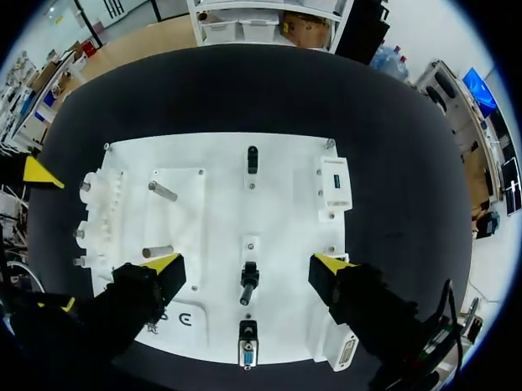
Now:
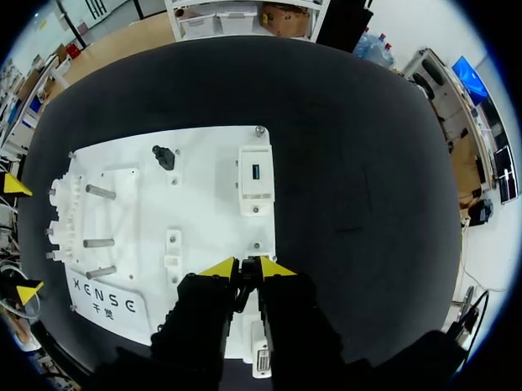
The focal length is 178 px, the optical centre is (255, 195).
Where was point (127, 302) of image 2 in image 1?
[182, 315]
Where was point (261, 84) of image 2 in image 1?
[319, 98]
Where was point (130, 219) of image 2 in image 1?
[195, 224]
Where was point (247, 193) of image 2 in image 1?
[330, 200]
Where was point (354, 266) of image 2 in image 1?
[397, 265]
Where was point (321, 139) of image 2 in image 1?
[373, 155]
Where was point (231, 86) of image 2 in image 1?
[292, 96]
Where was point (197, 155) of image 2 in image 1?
[273, 161]
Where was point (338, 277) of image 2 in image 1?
[386, 275]
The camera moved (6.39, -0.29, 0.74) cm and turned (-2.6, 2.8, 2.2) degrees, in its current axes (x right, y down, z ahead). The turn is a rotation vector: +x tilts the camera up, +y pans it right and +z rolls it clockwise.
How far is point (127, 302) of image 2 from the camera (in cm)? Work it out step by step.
In image 1: (182, 315)
Lens distortion: too large to triangulate
Depth ≈ 12.9 cm
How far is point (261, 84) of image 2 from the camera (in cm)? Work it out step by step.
In image 1: (319, 98)
Lens distortion: too large to triangulate
Depth ≈ 19.2 cm
